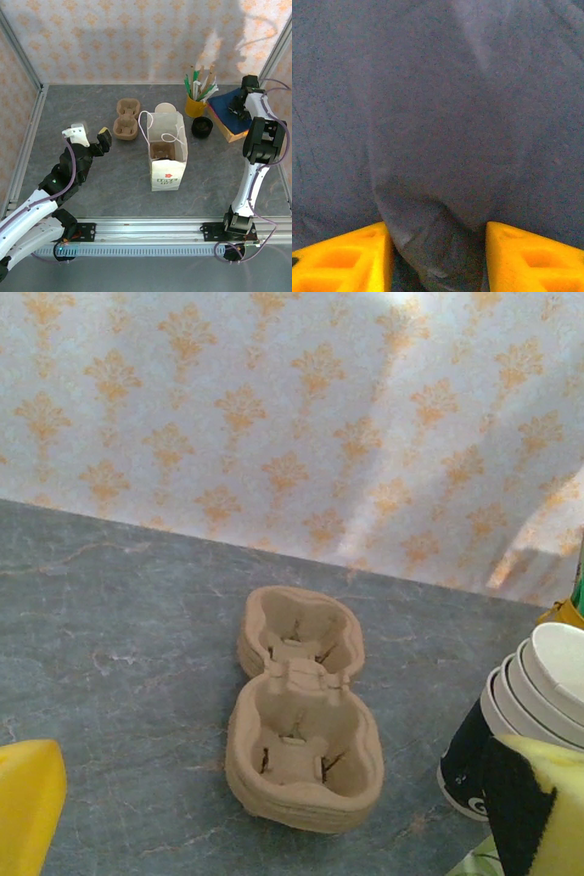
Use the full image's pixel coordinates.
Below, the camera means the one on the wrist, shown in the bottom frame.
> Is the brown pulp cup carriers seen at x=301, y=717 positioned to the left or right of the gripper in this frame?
right
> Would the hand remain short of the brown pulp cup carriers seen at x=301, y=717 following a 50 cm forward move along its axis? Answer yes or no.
No
